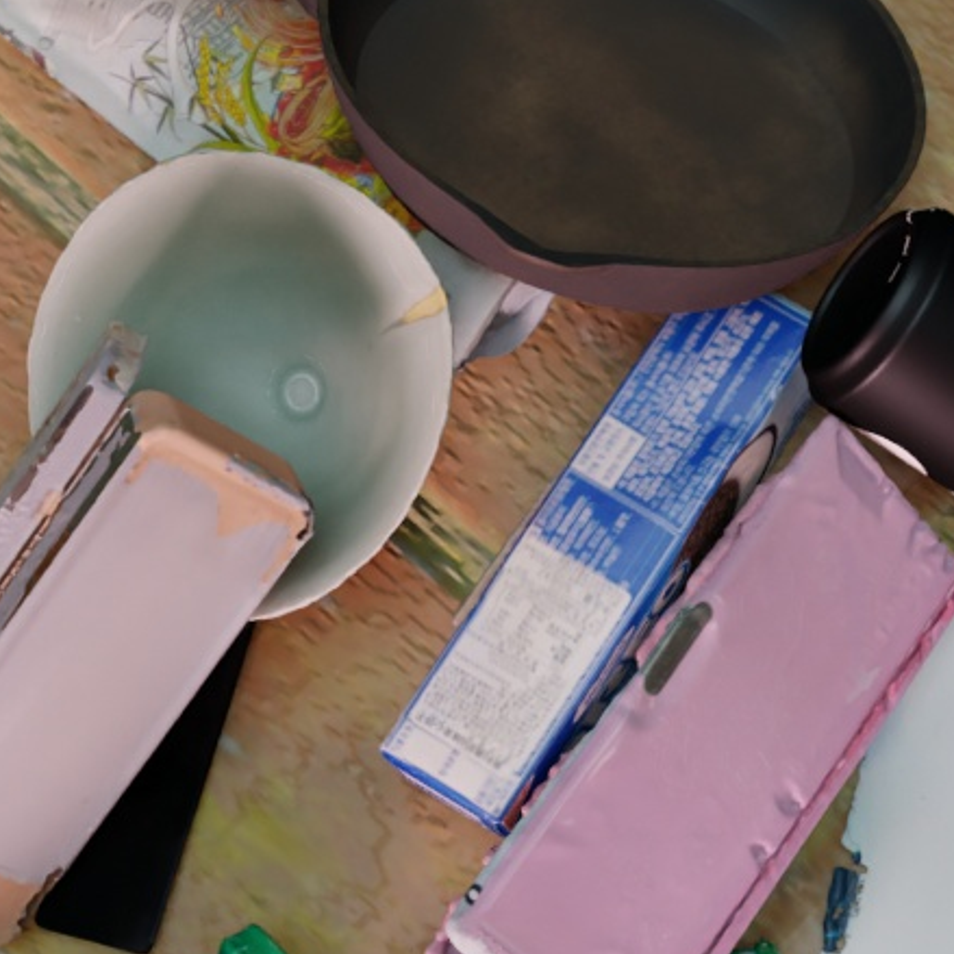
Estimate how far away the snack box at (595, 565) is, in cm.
75.0
